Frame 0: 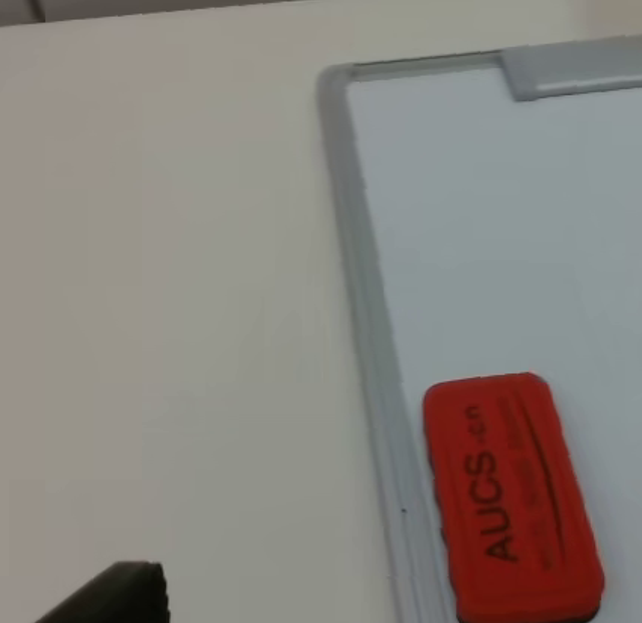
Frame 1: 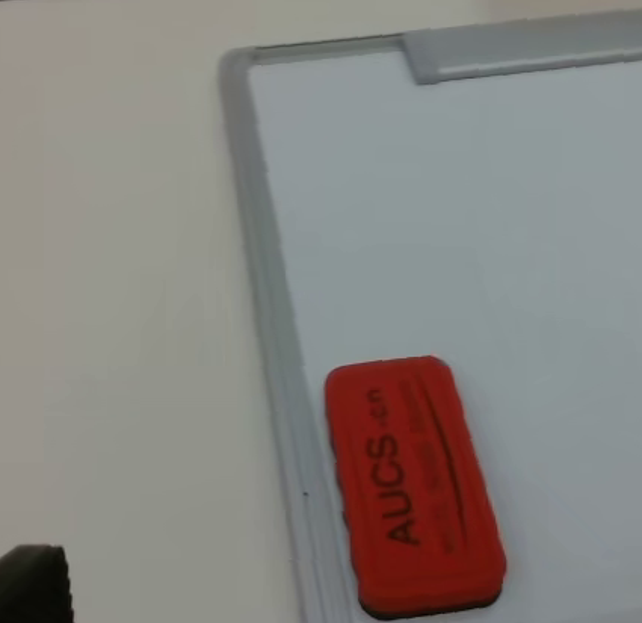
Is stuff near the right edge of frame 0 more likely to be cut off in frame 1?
No.
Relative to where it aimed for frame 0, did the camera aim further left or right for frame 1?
Right.
